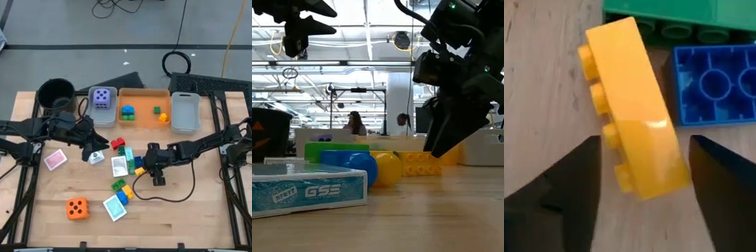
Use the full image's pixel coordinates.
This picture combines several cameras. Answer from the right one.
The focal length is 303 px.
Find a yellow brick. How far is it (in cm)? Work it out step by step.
Location: (628, 108)
Edge pixels: (602, 25), (658, 195)
Size in pixels = √((658 - 602)² + (195 - 25)²) = 179 px
Physical size ≈ 6.3 cm
Distance = focal length × physical size / size in pixels = 303 × 6.3 / 179 = 10.7 cm
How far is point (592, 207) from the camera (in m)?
0.086
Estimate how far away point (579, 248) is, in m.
0.071
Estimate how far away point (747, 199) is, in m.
0.067
